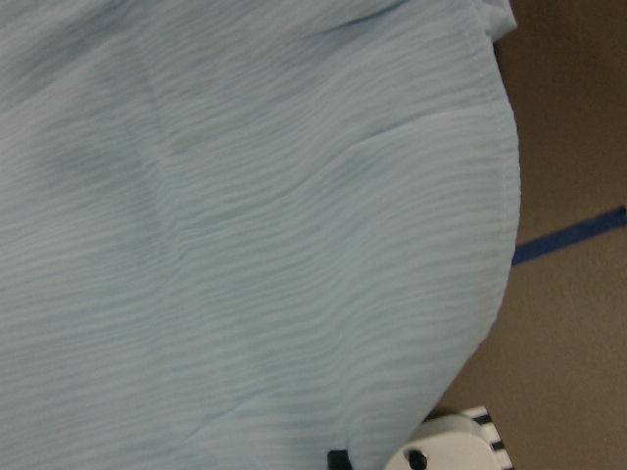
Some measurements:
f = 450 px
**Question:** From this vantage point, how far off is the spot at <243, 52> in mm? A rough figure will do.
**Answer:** 229 millimetres

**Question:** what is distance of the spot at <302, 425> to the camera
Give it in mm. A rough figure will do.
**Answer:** 242 millimetres

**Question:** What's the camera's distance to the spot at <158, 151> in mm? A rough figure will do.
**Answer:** 246 millimetres

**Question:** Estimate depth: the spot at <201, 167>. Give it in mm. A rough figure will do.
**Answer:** 243 millimetres

